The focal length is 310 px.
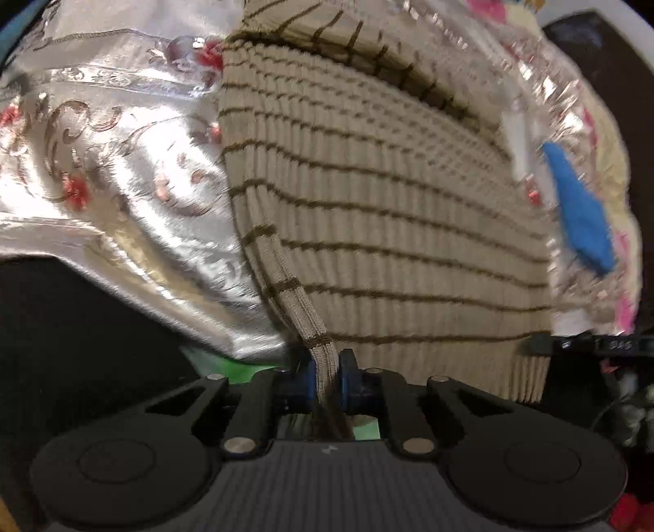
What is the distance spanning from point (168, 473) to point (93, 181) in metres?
0.15

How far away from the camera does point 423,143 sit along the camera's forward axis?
0.23 metres

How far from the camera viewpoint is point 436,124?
10.15 inches

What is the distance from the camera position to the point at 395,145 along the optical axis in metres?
0.21

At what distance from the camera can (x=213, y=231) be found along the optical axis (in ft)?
0.48

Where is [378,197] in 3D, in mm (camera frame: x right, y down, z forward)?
(32, -56, 189)

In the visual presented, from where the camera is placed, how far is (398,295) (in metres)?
0.18

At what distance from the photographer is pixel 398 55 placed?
226 mm

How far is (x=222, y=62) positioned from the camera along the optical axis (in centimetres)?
17.1

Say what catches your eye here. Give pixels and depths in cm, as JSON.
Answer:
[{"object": "blue cloth", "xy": [580, 213], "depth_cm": 39.4}, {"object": "shiny silver floral bedspread", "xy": [101, 172], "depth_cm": 12.0}]

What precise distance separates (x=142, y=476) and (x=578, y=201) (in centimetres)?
63.8

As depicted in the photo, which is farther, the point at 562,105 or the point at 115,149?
the point at 562,105

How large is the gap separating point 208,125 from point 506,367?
287 millimetres

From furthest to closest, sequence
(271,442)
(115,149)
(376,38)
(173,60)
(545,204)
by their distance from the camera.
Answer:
1. (545,204)
2. (376,38)
3. (173,60)
4. (115,149)
5. (271,442)

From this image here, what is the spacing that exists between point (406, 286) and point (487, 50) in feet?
2.34

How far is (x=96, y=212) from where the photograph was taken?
120 mm

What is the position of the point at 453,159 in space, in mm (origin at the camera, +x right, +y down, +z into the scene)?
(118, -117, 252)

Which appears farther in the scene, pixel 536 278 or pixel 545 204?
pixel 545 204
